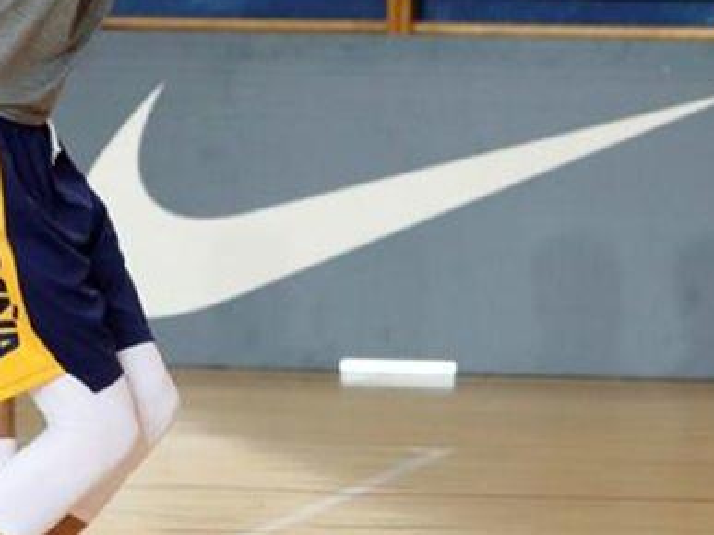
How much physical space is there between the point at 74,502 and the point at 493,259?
8681 mm

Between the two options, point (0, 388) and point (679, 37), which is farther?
point (679, 37)

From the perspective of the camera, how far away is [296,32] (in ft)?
60.2

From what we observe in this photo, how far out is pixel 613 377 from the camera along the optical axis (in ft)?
55.5

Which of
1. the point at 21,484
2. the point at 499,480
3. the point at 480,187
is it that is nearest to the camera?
the point at 21,484

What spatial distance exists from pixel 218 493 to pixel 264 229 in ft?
14.2

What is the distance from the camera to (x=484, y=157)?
17026 mm

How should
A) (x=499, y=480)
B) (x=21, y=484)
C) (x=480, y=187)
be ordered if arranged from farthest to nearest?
(x=480, y=187) > (x=499, y=480) > (x=21, y=484)

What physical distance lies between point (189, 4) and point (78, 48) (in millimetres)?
11978

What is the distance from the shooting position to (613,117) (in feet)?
55.9

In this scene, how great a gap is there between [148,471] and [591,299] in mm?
3646

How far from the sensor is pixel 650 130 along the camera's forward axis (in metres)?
17.0

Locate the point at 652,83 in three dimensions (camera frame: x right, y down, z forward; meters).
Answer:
(0.78, -0.48, 17.06)

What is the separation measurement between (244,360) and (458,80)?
0.94 meters

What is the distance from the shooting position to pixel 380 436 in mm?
14646

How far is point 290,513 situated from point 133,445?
3.87m

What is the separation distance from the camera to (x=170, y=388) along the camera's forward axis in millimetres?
8689

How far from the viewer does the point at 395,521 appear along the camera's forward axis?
1210 centimetres

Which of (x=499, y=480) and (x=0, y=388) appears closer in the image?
(x=0, y=388)

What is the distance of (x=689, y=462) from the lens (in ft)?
45.9

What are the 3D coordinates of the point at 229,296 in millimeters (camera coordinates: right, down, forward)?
(-337, 76, 17108)

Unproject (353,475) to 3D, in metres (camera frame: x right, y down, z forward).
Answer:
(-0.01, 0.43, 13.39)

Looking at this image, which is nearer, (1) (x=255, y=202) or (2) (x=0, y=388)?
(2) (x=0, y=388)
